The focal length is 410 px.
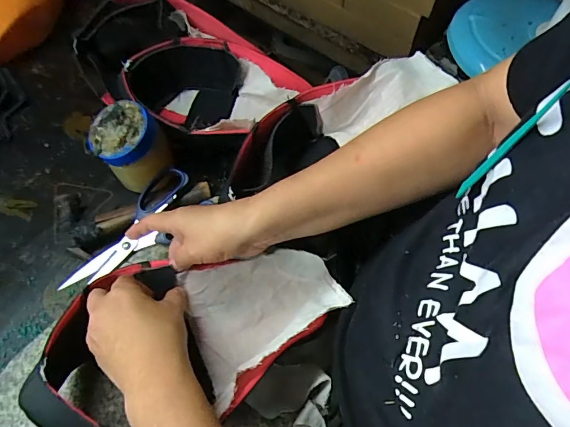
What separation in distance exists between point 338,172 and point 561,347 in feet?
0.685

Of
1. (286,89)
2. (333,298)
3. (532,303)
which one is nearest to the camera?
(532,303)

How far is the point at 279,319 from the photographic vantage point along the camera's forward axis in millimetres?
416

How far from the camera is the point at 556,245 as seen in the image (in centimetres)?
18.0

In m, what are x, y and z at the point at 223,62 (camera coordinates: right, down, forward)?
(-0.088, -0.214, 0.576)

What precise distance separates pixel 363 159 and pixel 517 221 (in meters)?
0.144

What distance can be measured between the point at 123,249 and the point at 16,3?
45.5 cm

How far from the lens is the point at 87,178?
0.549 metres

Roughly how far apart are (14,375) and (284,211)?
0.323 m

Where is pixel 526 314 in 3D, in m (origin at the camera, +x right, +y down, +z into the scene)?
(0.108, 0.045, 0.181)

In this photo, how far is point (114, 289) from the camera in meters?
0.339

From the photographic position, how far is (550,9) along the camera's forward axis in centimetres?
77.3

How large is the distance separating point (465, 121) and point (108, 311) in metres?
0.315

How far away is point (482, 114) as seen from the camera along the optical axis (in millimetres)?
299

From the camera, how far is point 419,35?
92.6cm

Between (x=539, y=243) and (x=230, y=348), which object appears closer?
(x=539, y=243)

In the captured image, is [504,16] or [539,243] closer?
[539,243]

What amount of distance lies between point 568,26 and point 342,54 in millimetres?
986

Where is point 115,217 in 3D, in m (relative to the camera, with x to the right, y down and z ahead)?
(-0.203, 0.004, 0.488)

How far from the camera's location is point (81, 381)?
40.2 centimetres

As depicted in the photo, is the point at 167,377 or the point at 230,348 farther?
the point at 230,348

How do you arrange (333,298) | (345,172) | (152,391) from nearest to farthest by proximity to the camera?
(152,391) → (345,172) → (333,298)

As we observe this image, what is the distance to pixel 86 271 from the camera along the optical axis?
462 millimetres
